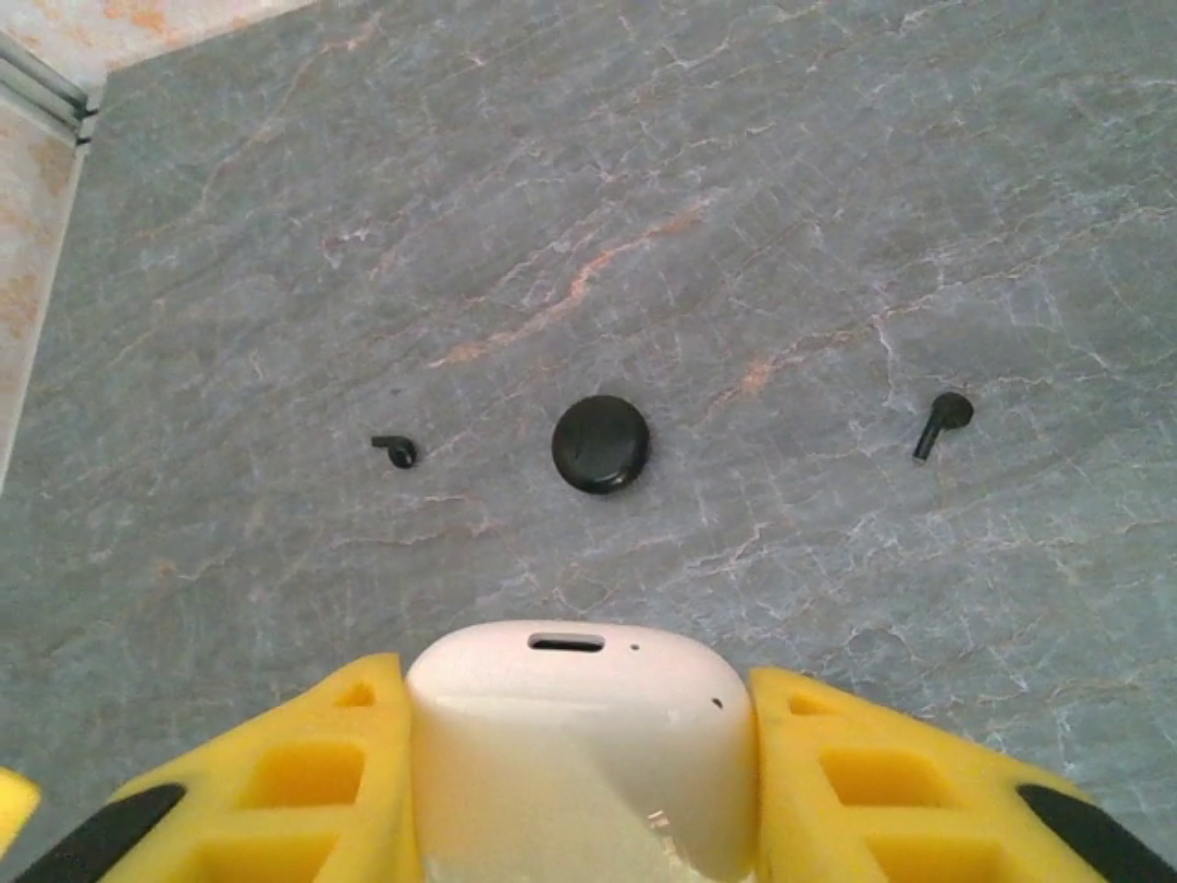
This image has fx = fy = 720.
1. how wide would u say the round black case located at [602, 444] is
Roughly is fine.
48 mm
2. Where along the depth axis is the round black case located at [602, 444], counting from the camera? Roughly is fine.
346 mm
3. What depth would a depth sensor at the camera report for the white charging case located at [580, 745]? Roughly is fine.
78 mm
